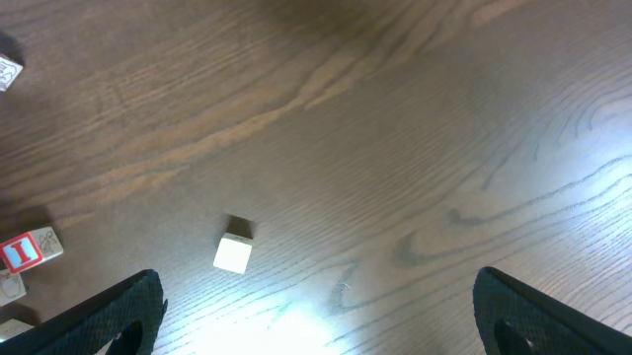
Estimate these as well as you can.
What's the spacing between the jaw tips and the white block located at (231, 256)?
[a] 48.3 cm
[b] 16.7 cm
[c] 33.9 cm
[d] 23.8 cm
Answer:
[d]
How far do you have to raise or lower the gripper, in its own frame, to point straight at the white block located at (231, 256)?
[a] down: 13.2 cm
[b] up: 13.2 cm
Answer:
[a]
